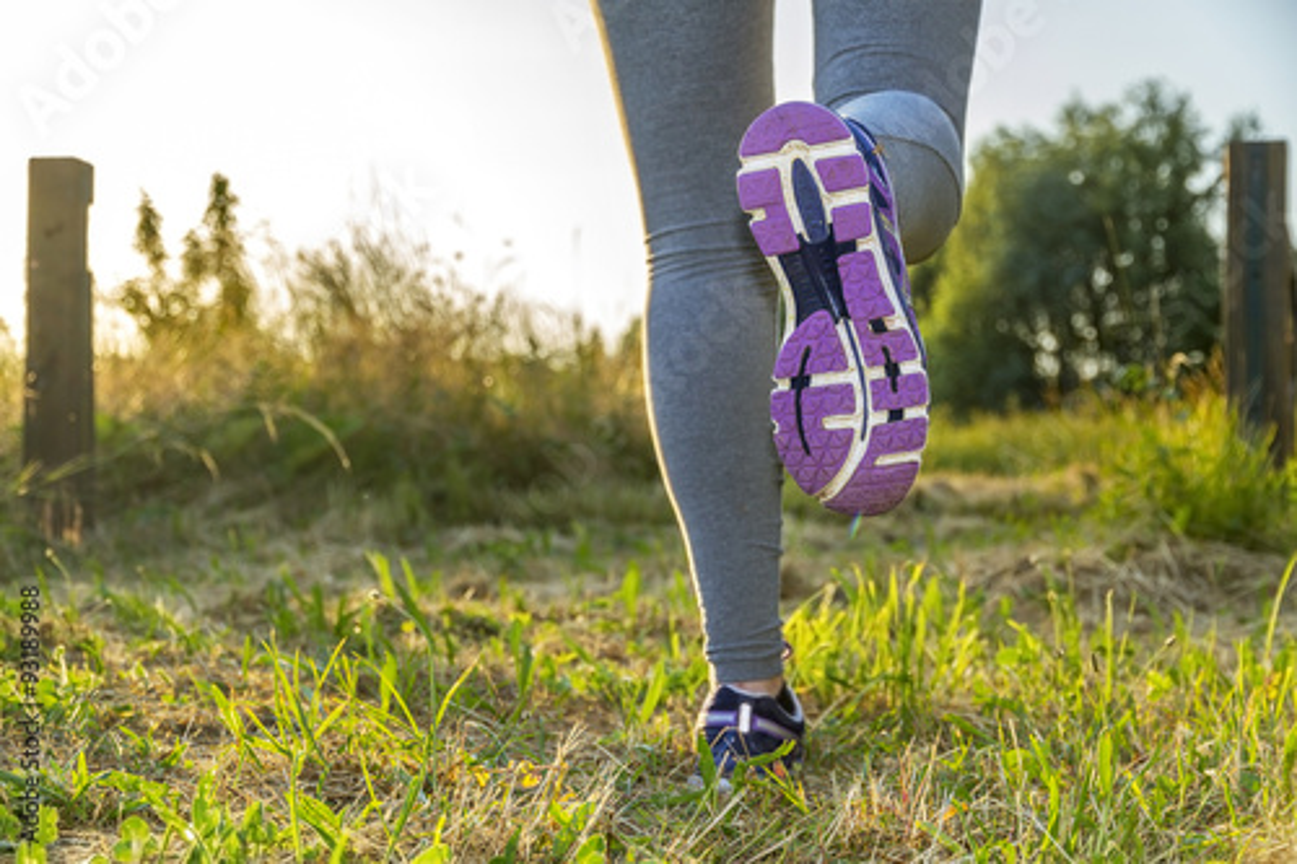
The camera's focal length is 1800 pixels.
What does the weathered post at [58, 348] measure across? approximately 16 cm
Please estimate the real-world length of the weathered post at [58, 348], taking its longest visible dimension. approximately 91 cm
